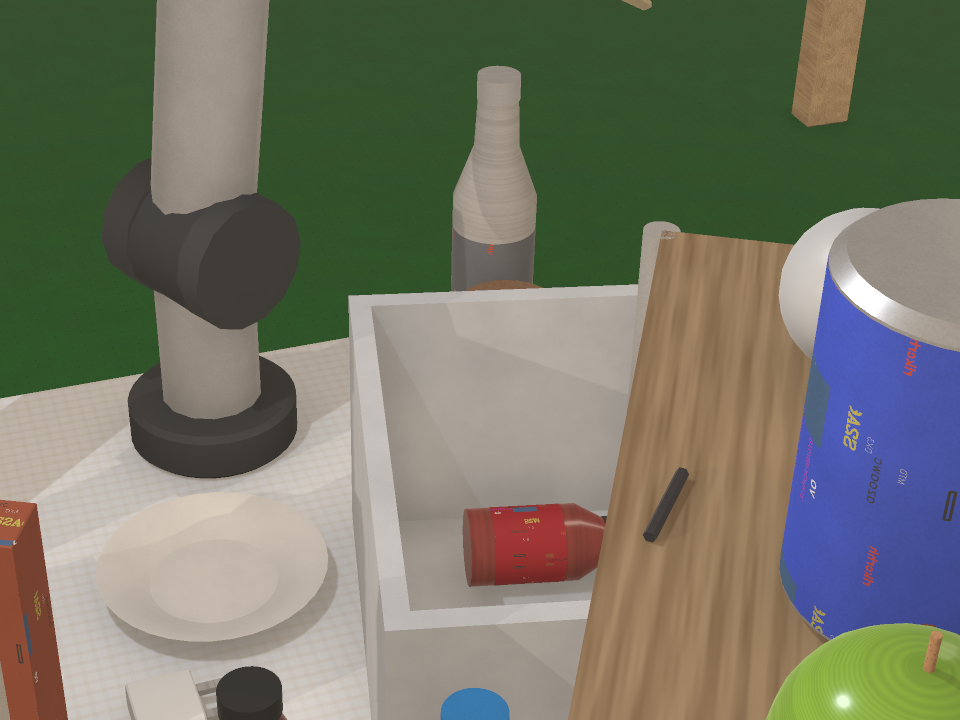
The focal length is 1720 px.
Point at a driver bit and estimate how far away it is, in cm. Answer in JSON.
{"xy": [666, 505], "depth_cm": 51.7}
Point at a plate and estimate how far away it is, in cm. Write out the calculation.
Position in the image: (211, 566)
Edge pixels: (96, 566), (327, 566)
Span in the image = 327 - 96 = 231 px
Real span ≈ 14.2 cm
Depth = focal length * real span / span in the image = 1720 * 14.2 / 231 = 105.7 cm
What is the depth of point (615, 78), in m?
3.538
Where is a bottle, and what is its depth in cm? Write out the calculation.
Position in the image: (530, 543)
Edge pixels: (533, 505), (537, 582)
Span in the image = sqrt((537 - 533)^2 + (582 - 505)^2) = 77 px
Real span ≈ 4.7 cm
Depth = focal length * real span / span in the image = 1720 * 4.7 / 77 = 105.0 cm
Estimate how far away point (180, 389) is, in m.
1.158
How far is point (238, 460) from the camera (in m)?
1.161
